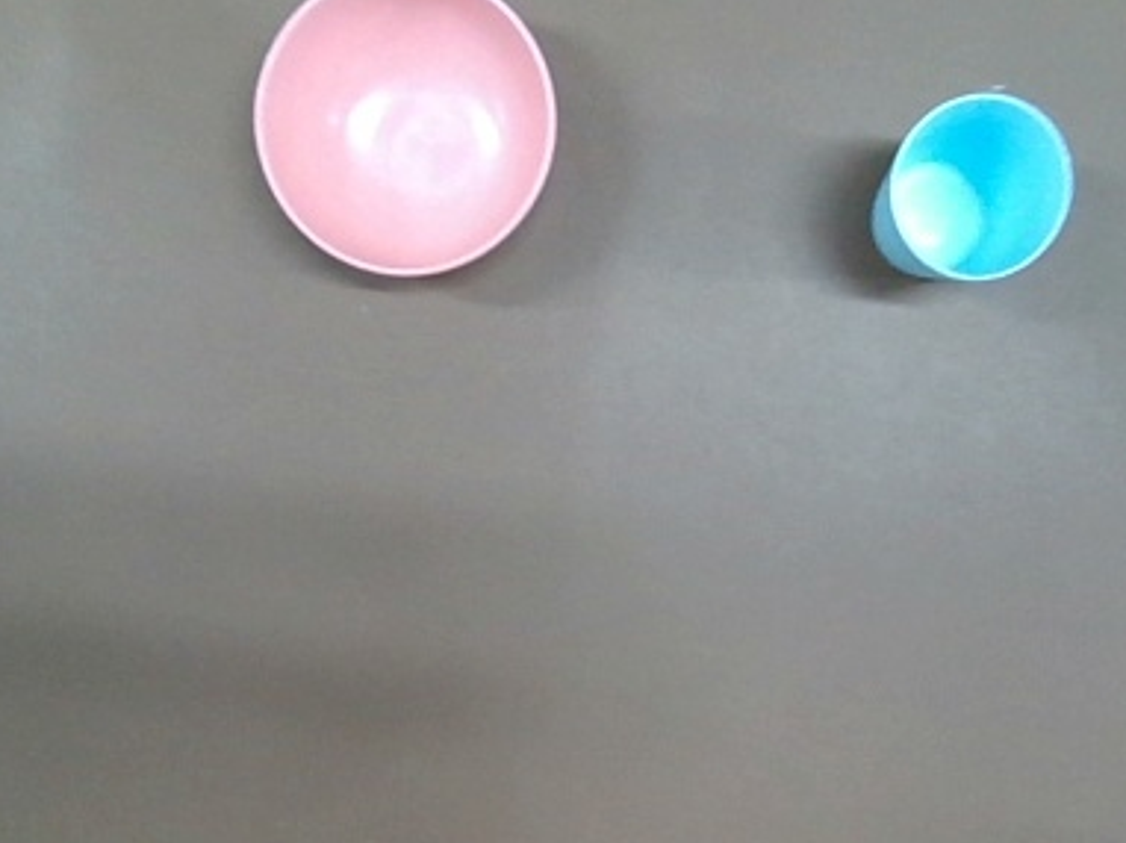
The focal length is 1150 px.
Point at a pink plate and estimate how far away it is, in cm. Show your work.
Position in the image: (408, 92)
Edge pixels: (297, 11), (514, 228)
Size in pixels = √((514 − 297)² + (228 − 11)²) = 307 px
Physical size ≈ 13.3 cm
Distance from the camera = focal length × physical size / size in pixels = 1150 × 13.3 / 307 = 49.8 cm
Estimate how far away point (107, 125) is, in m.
0.563
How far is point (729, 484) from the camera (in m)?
0.583
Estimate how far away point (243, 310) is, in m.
0.576
